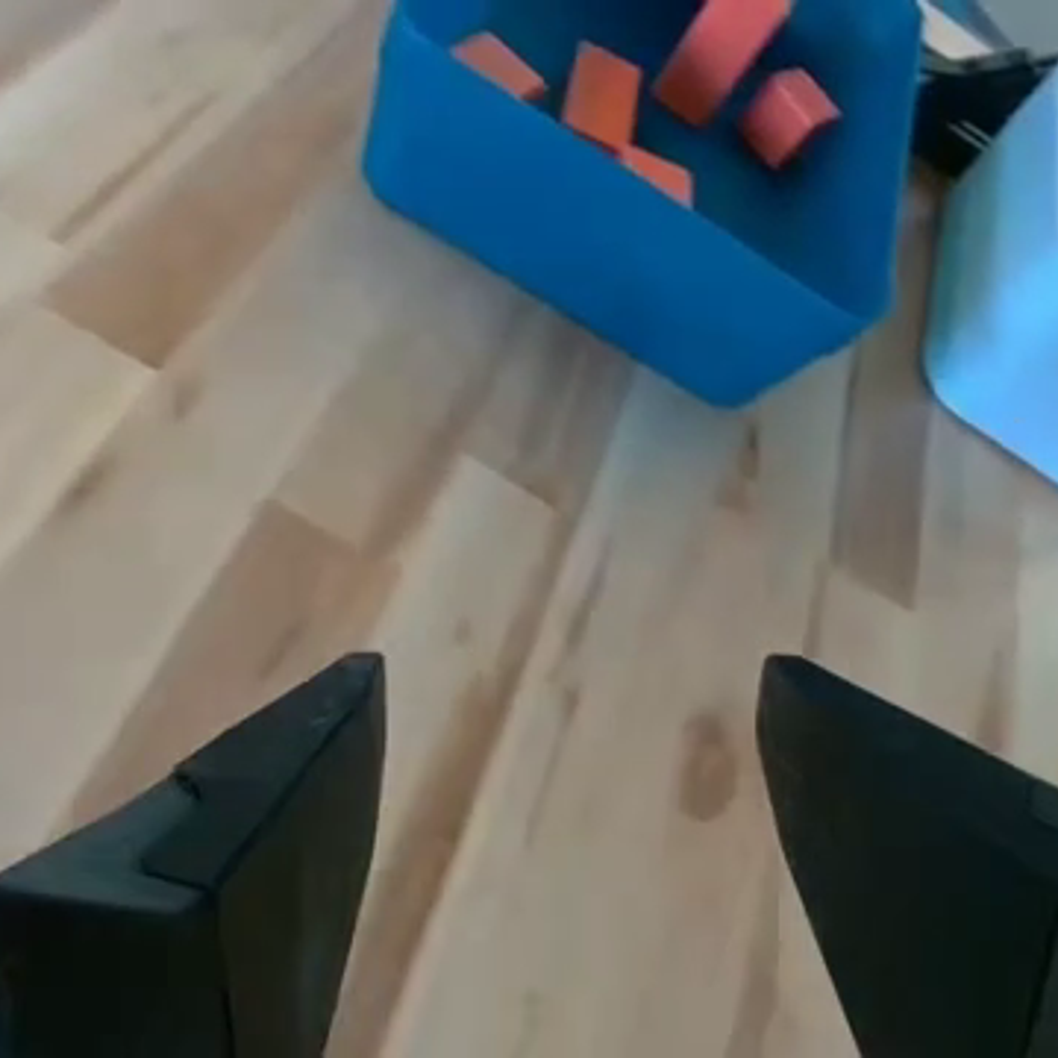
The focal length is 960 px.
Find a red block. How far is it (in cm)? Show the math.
Pixel: (786, 113)
Edges: (750, 145), (818, 85)
Size in the image = √((818 - 750)² + (145 - 85)²) = 91 px
Real size ≈ 4.2 cm
Distance = focal length × real size / size in the image = 960 × 4.2 / 91 = 44.3 cm
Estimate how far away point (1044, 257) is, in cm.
37.0
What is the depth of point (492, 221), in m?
0.324
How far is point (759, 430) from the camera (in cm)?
36.4
